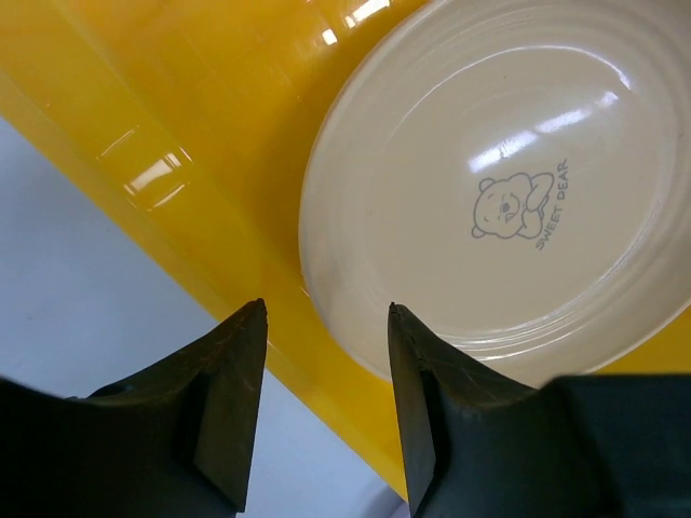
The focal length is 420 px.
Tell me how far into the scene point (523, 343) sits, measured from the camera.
About 22.4 cm.
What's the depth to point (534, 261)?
About 21.0 cm.
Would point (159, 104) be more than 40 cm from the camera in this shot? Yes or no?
No.
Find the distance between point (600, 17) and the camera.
About 15.7 cm.
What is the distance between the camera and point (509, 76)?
About 16.8 cm.
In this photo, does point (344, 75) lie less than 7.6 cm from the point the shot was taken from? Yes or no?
No.
